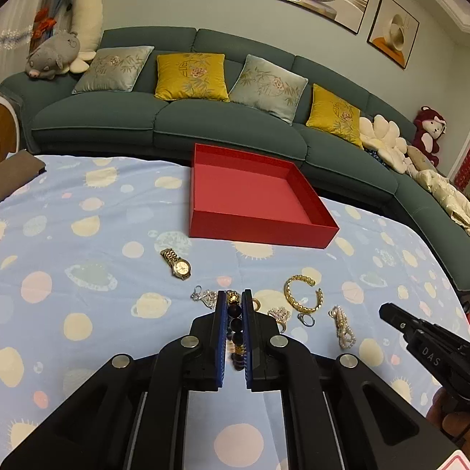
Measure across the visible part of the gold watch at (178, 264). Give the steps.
Physical size ≈ 4.6 cm
Edge pixels: (168, 248), (187, 279)
Size in pixels = √((187 - 168)² + (279 - 248)²) = 36 px
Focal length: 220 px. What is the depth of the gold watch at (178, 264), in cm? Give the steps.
Depth = focal length · physical size / size in pixels = 220 · 4.6 / 36 = 28.1 cm
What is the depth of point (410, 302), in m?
0.34
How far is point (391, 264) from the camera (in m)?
0.41
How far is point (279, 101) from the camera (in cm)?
111.0
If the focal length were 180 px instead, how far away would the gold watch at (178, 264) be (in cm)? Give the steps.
Depth = focal length · physical size / size in pixels = 180 · 4.6 / 36 = 23.0 cm
